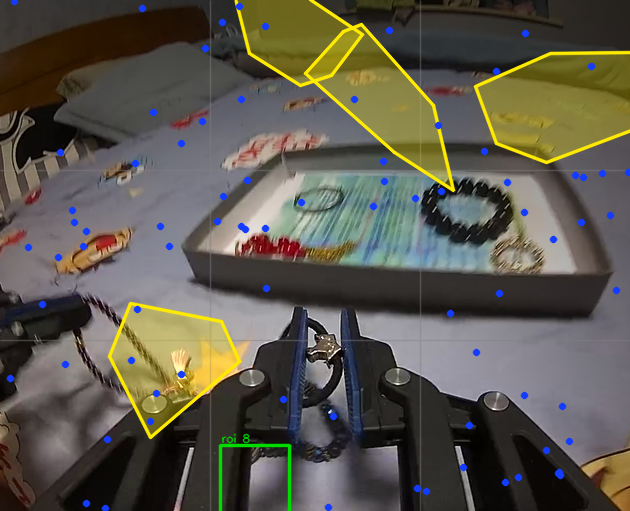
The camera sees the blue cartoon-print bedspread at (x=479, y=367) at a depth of 5.3 inches.
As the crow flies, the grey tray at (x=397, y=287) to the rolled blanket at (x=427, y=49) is 43.5 inches.
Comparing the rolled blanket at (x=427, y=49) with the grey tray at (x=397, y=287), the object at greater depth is the rolled blanket.
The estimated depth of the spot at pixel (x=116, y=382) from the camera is 6.7 inches.
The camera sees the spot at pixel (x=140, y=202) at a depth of 15.5 inches.
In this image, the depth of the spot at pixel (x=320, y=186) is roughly 13.1 inches.
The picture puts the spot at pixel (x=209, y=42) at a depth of 47.0 inches.
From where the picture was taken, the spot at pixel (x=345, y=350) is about 4.0 inches away.
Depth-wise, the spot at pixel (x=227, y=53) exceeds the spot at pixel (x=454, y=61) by 11.1 inches.
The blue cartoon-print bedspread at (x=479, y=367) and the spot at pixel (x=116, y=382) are 8.7 inches apart.
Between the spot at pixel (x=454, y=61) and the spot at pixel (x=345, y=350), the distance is 45.5 inches.
